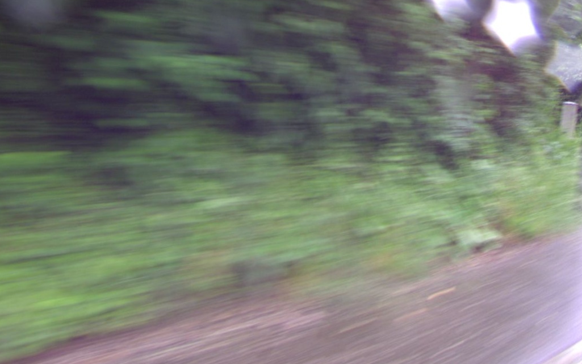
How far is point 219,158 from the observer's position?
4.40 m

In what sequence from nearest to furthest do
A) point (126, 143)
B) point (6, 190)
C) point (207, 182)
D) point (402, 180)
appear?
point (6, 190)
point (126, 143)
point (207, 182)
point (402, 180)

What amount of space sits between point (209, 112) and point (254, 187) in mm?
741

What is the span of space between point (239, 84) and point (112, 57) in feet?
4.95

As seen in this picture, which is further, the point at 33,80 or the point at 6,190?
the point at 33,80

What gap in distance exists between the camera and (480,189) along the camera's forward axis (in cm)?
569

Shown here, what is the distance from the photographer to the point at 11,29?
11.6ft

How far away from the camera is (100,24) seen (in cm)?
372

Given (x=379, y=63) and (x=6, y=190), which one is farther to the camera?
(x=379, y=63)

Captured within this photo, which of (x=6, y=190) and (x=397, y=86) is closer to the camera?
(x=6, y=190)

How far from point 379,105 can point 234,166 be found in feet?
5.44

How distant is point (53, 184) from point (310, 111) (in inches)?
85.9

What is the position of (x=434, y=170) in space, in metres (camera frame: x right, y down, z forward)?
(1.37, -0.11, 5.37)

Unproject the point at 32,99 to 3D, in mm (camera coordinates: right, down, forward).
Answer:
(-1681, -518, 3658)

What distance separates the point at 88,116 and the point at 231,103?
48.0 inches

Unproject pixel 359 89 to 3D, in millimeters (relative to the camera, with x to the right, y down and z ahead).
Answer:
(663, -856, 5341)

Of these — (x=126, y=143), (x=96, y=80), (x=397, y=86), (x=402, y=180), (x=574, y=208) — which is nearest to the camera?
(x=96, y=80)

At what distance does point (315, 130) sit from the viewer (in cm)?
478

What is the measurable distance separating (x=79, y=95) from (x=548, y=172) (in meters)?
5.82

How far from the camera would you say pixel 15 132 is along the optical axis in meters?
3.62

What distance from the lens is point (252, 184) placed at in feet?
14.4

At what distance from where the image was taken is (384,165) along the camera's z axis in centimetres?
557

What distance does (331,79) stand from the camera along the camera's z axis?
5173mm
